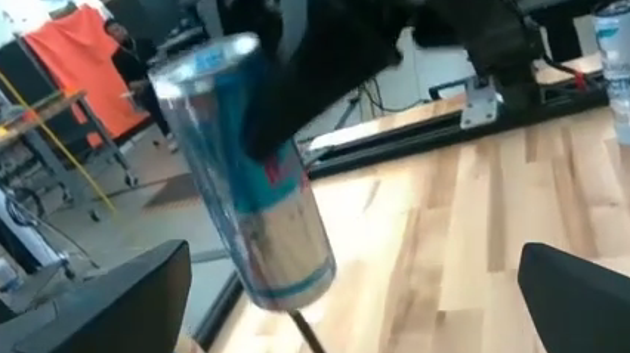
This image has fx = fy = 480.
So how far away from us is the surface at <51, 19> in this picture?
It's about 4770 millimetres away.
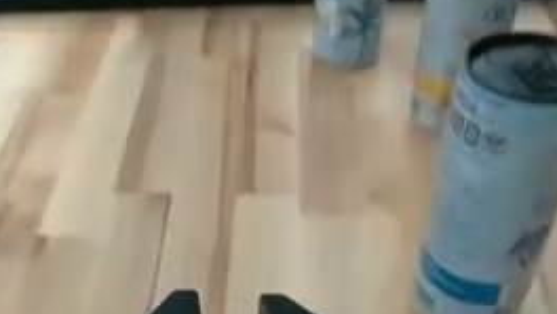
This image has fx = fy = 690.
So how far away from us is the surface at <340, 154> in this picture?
It's about 512 millimetres away.
